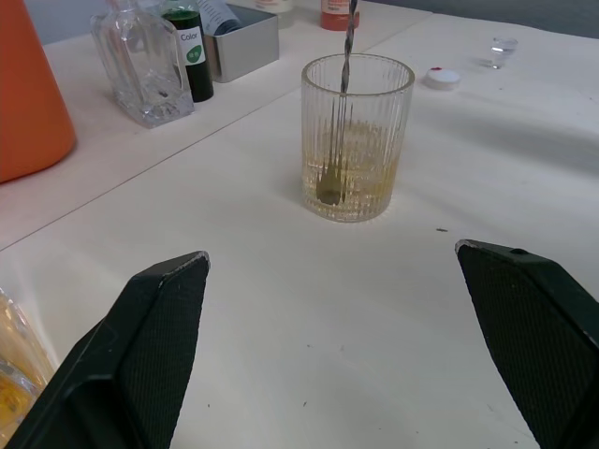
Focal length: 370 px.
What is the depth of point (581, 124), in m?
0.355
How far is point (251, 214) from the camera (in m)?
0.275
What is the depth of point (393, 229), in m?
0.258
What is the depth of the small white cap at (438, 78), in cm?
40.1
